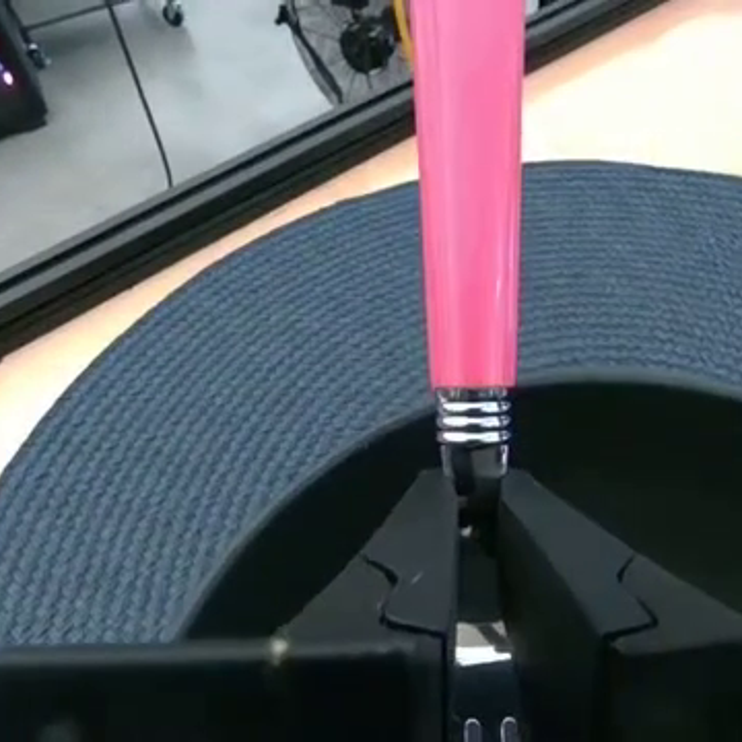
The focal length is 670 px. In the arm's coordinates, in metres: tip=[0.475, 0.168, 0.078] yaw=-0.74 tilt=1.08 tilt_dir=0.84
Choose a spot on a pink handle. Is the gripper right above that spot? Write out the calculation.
Pink handle: pixel (464, 196)
Going straight down, the gripper lands at: (469, 494)
Offset right in the image ≈ -0.002 m
Offset up in the image ≈ 0.023 m
Image right, in the arm's axes = (cos(yaw), sin(yaw)) = (cos(-0.74), sin(-0.74)) = (0.738, -0.674)
Image up, in the arm's axes = (-sin(yaw), cos(yaw)) = (0.674, 0.738)
Move = offset right * image right + offset up * image up = -0.002 * (0.738, -0.674) + 0.023 * (0.674, 0.738) = (0.014, 0.018) m
Target = tip + move = (0.475, 0.168) + (0.014, 0.018) = (0.489, 0.186) m
Distance to move = sqrt(0.014^2 + 0.018^2) = 0.023 m
Lined up (within 0.02 m)? 0.023 >= 0.02, so no
